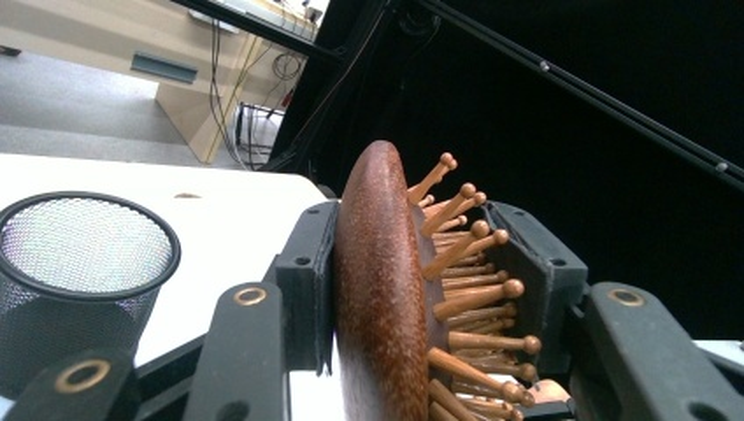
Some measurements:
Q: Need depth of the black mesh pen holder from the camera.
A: roughly 22.8 centimetres
